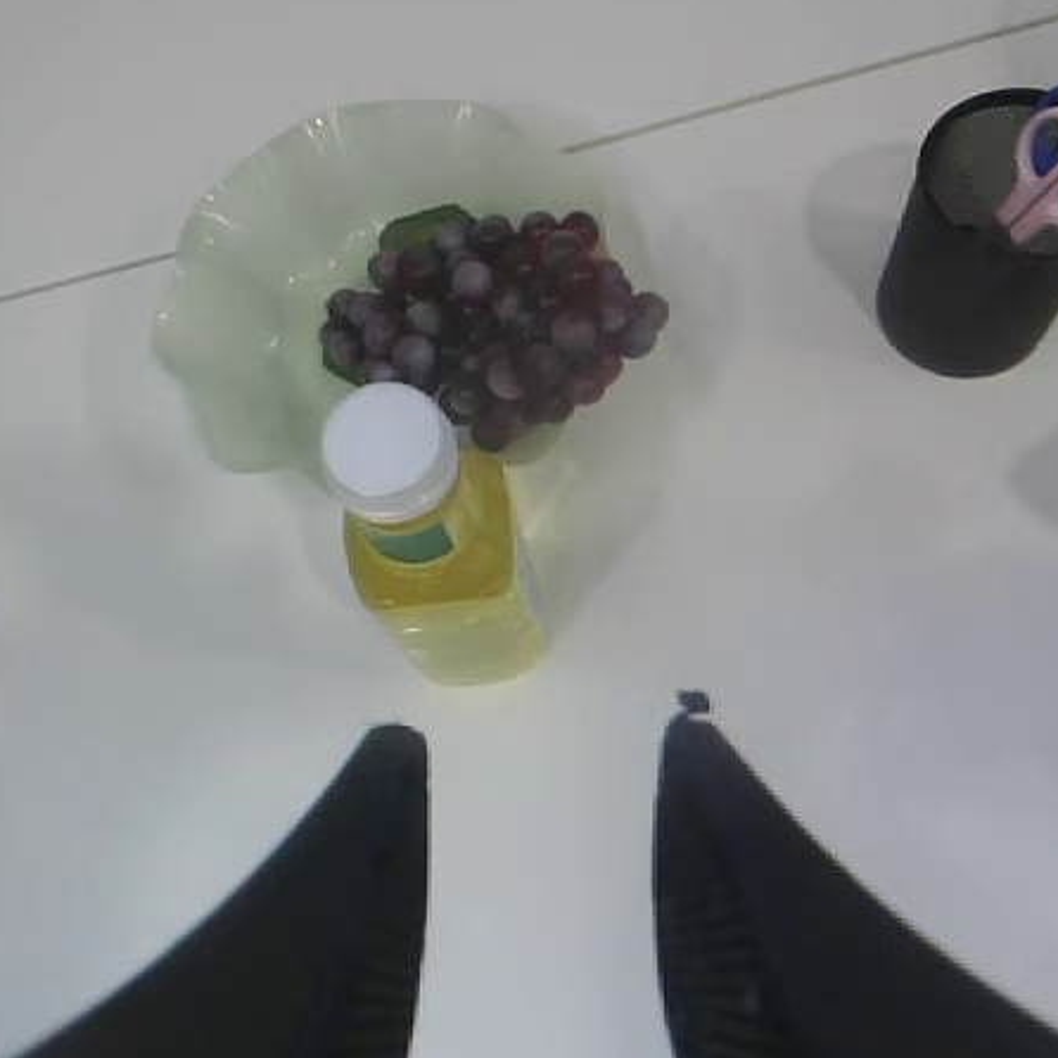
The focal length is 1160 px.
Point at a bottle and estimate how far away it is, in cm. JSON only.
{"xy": [435, 549], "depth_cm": 38.9}
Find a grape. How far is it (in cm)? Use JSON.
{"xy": [473, 285], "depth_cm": 51.3}
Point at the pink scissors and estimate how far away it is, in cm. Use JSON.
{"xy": [1030, 209], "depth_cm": 49.4}
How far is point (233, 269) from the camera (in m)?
0.586
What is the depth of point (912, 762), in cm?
49.0
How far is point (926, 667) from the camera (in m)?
0.504
